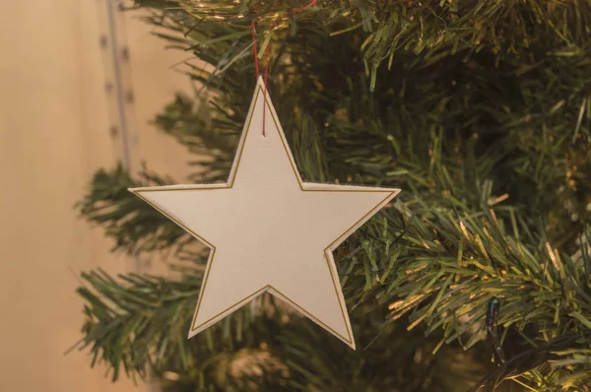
does the white star ornament sit further than 0.29 m away from the lens
(a) Yes
(b) No
=> a
Q: distance between the white star ornament @ (270, 228) and the spot at pixel (213, 227)?
=> 0.025 m
What depth would a depth sensor at the camera report for the spot at pixel (318, 307)?
(a) 0.176 m
(b) 0.365 m
=> b
From this vantage point, how far off is the spot at pixel (213, 227)?
(a) 1.044 m
(b) 0.618 m
(c) 0.366 m
=> c
What depth does the camera see the spot at pixel (476, 165) at?
(a) 0.417 m
(b) 1.990 m
(c) 1.182 m
(d) 0.702 m
=> a
